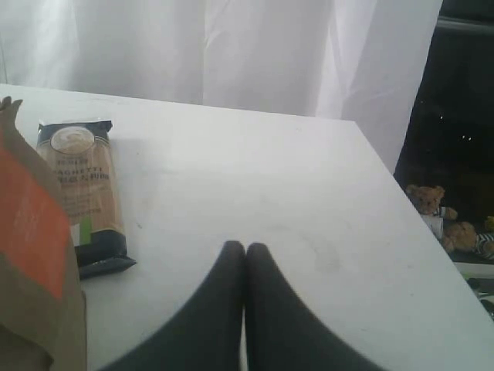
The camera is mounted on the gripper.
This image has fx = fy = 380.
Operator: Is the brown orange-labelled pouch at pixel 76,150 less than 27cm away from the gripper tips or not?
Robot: No
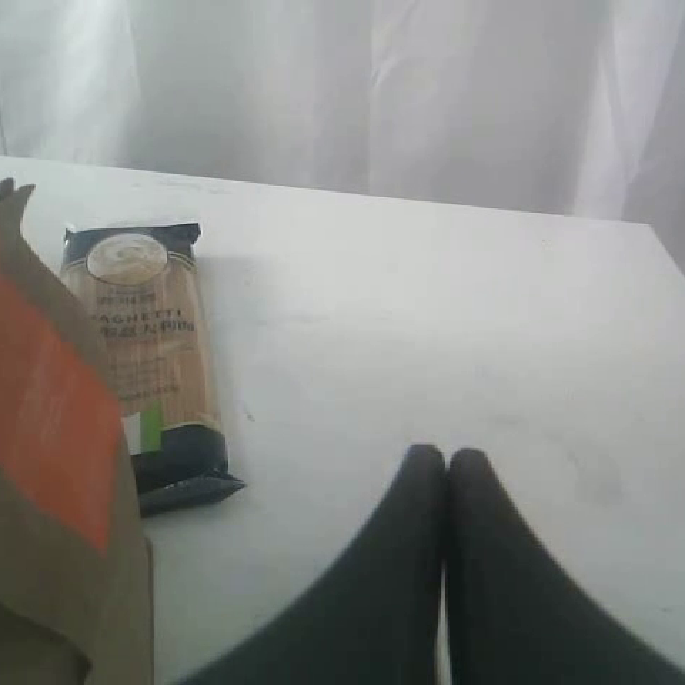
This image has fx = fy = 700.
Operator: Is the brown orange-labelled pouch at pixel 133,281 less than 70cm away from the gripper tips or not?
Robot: Yes
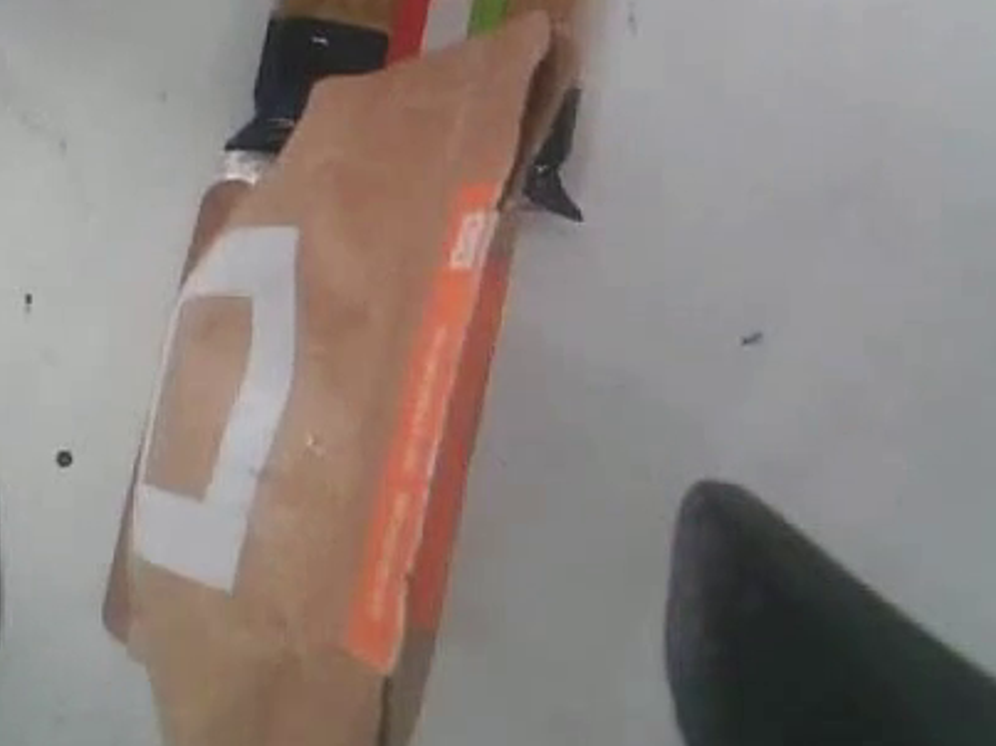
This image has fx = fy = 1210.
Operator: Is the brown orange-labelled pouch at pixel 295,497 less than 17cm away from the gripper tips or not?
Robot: Yes
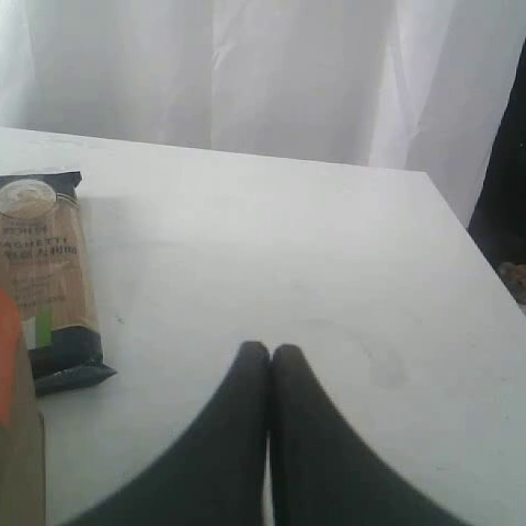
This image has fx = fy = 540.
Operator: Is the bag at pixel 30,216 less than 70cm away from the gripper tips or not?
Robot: Yes
